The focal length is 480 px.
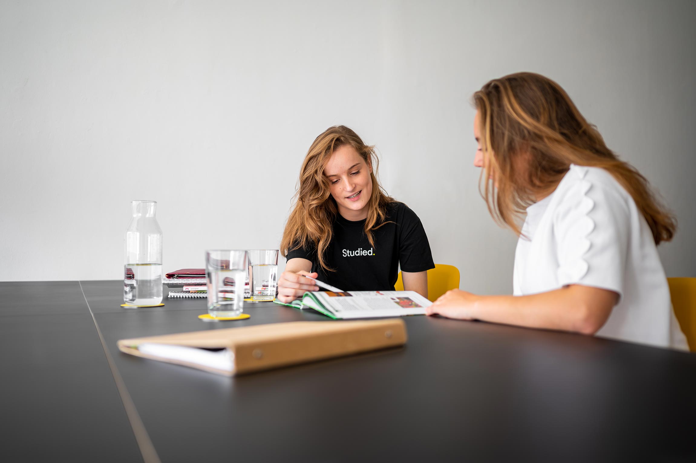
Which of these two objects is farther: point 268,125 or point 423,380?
point 268,125

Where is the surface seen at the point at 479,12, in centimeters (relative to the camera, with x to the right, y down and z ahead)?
(103, -172, 377)

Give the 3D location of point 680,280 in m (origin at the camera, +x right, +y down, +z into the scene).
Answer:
(0.90, 0.13, 1.30)

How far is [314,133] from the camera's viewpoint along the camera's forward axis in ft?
11.2

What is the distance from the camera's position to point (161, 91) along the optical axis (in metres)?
3.05

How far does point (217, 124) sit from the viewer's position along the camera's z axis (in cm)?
318

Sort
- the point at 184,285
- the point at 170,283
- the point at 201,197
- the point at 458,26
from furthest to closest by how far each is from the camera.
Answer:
the point at 458,26 → the point at 201,197 → the point at 170,283 → the point at 184,285

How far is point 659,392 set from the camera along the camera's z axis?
18.5 inches

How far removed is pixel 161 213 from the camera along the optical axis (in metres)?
3.04

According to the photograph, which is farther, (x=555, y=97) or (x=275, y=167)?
(x=275, y=167)

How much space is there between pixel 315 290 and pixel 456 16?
3124 mm

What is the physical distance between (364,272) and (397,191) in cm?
163

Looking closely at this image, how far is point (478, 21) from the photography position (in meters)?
3.77

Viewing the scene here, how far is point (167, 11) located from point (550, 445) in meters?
3.39

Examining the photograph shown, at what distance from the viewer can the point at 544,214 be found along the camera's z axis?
1077 mm

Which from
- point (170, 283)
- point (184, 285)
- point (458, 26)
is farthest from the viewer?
point (458, 26)

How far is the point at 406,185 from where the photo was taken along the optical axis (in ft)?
11.8

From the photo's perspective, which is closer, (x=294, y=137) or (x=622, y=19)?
(x=294, y=137)

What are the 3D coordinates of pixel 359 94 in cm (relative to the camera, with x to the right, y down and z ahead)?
(9, -102, 355)

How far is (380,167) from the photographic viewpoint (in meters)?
3.62

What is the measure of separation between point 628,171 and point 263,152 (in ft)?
8.52

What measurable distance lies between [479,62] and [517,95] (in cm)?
289

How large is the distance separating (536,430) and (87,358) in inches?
22.8
